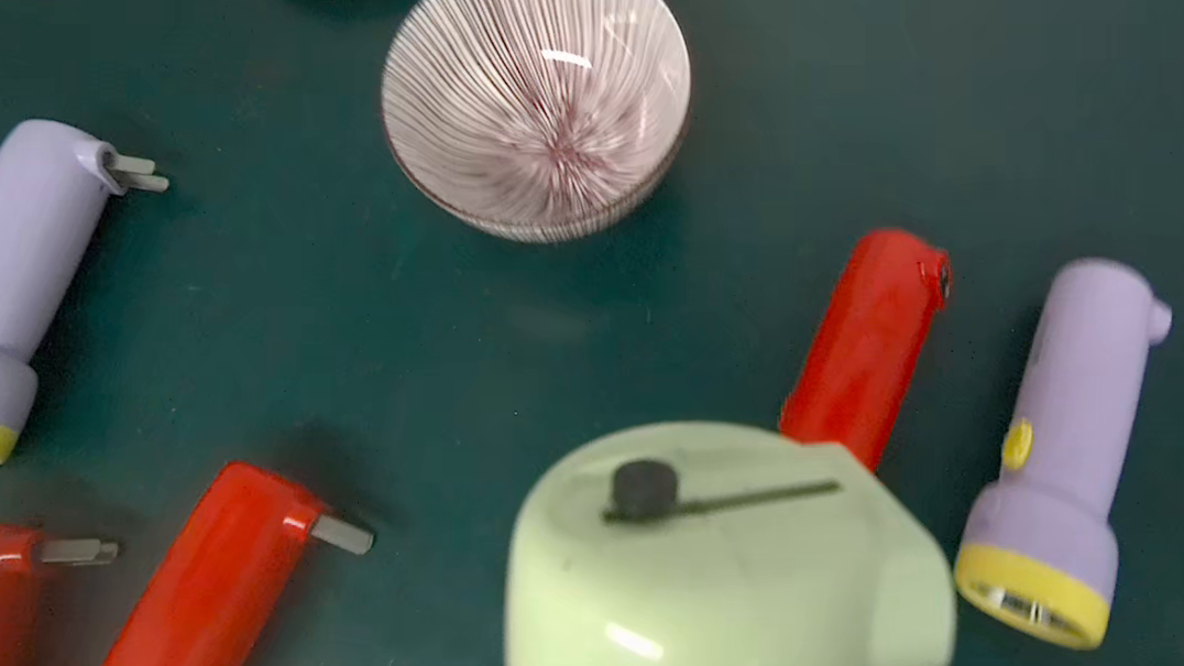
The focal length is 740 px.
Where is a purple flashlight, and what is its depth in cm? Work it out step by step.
Position in the image: (1063, 437)
Edge pixels: (1020, 629), (1120, 263)
Size in pixels = √((1120 - 1020)² + (629 - 263)²) = 379 px
Physical size ≈ 12.9 cm
Depth = focal length · physical size / size in pixels = 740 · 12.9 / 379 = 25.2 cm
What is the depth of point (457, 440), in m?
0.284
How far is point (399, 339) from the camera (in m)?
0.299
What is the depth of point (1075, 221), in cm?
32.1
